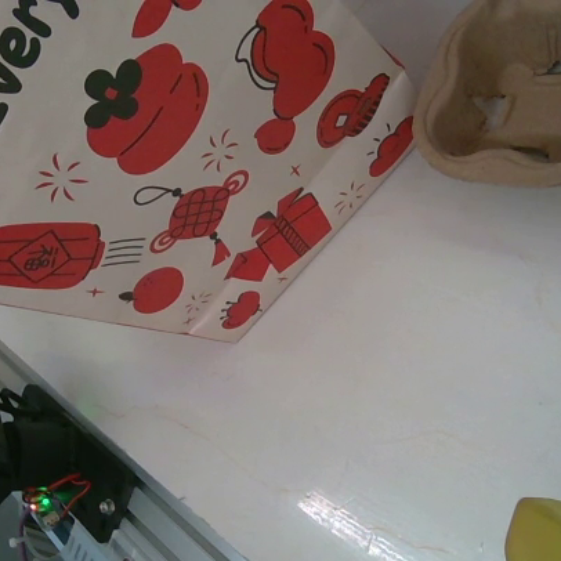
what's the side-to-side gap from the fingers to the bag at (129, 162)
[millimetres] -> Left 50 millimetres.
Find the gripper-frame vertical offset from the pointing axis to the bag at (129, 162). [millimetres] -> Up 30 millimetres.
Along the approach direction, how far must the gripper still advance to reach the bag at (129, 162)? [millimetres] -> About 185 millimetres.
